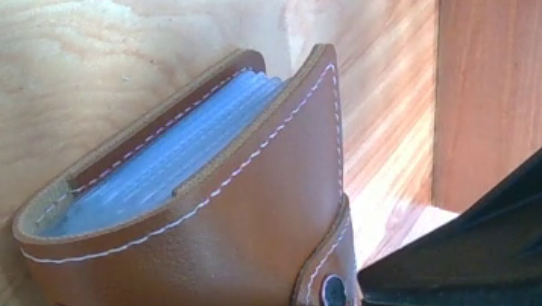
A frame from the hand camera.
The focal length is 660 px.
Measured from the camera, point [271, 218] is 0.12 m away.
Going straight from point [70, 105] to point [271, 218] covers 0.04 m.
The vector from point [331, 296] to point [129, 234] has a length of 0.07 m.
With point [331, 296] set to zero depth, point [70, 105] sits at -0.04 m.
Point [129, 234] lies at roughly 0.09 m from the camera.
